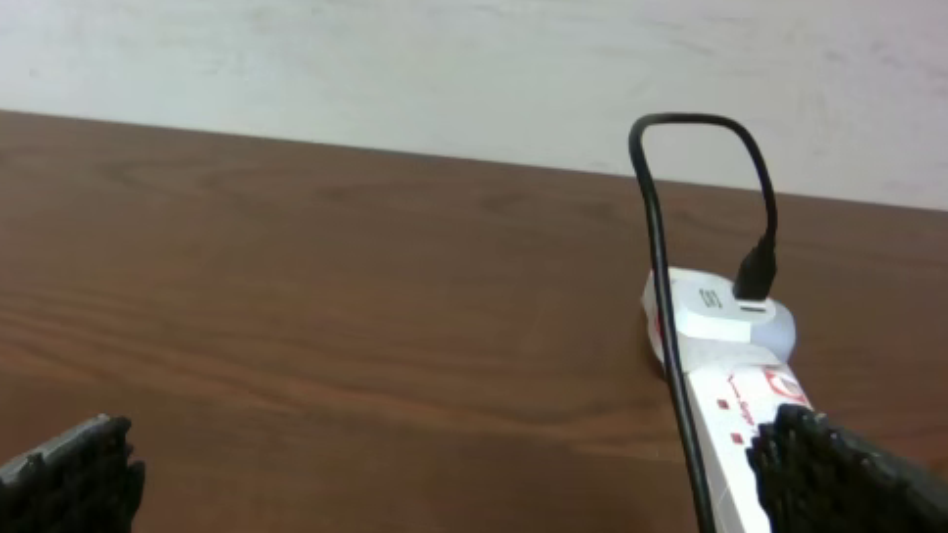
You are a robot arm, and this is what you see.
Relative to the camera, the white adapter sits at a depth of 31.8 cm.
With respect to the gripper tips, the lateral displacement of the white adapter is 15.2 cm to the right.
To reach the black plug, the hand has to go right.
